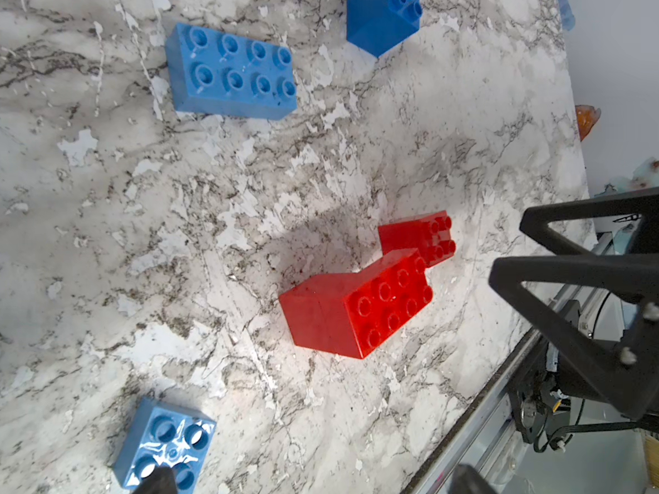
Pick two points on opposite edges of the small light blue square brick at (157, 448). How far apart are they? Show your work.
True span ≈ 3.7 cm
Edge pixels: (126, 437), (202, 464)
Span in pixels = sqrt((202 - 126)^2 + (464 - 437)^2) = 81 px
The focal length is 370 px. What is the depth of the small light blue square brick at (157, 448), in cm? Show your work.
Distance from the camera = focal length * true span / span in pixels = 370 * 3.7 / 81 = 16.9 cm
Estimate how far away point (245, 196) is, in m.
0.215
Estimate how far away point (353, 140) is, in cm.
26.9
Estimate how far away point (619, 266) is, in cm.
15.1
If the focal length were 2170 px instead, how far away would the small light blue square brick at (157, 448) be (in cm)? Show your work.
Distance from the camera = focal length * true span / span in pixels = 2170 * 3.7 / 81 = 99.1 cm
